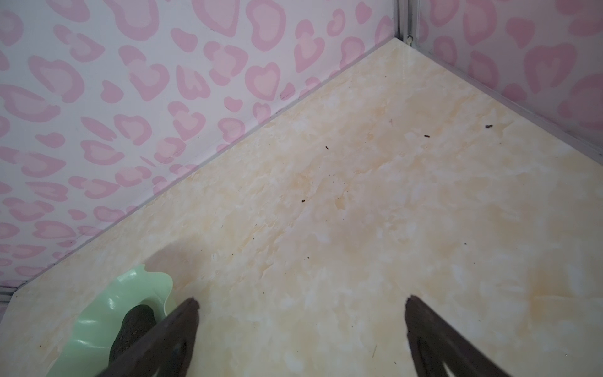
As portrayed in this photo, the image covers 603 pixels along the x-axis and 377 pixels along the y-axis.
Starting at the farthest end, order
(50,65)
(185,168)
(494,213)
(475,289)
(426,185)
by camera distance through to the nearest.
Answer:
1. (185,168)
2. (50,65)
3. (426,185)
4. (494,213)
5. (475,289)

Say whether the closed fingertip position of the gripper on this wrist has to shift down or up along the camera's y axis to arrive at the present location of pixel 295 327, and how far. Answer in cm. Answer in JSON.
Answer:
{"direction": "down", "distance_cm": 10.5}

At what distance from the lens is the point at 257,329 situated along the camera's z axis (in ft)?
0.880

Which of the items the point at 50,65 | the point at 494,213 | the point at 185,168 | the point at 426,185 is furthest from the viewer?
the point at 185,168

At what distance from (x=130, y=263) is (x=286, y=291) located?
1.182 feet

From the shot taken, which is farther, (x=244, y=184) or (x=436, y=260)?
(x=244, y=184)

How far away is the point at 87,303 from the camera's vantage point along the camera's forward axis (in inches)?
16.84

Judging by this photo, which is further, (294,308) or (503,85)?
(503,85)

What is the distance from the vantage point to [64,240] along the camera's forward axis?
1.802 feet

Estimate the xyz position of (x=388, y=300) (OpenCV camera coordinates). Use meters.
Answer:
(0.096, 0.113, 0.227)

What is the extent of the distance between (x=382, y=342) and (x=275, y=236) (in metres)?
0.179

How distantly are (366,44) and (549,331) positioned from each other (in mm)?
482

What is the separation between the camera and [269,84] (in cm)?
43.9

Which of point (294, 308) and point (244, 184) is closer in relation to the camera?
point (294, 308)

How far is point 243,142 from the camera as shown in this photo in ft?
1.501

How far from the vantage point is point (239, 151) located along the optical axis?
17.67 inches

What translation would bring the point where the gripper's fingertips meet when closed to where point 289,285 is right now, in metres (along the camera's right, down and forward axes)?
(-0.012, 0.068, 0.183)

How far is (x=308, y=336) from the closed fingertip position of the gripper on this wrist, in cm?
18.3

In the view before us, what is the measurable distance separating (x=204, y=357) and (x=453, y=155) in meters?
0.406

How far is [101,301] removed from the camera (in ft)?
1.067

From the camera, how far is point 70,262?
523mm

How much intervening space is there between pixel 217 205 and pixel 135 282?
162 millimetres

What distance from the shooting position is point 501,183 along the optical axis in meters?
0.234

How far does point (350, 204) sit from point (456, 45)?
33.1cm

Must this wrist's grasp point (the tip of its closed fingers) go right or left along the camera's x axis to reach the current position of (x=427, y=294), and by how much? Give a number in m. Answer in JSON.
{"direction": "right", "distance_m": 0.132}

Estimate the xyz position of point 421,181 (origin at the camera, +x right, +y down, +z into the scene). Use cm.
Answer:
(15.6, -0.8, 27.0)

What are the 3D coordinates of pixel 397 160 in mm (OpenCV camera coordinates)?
(137, -37, 296)
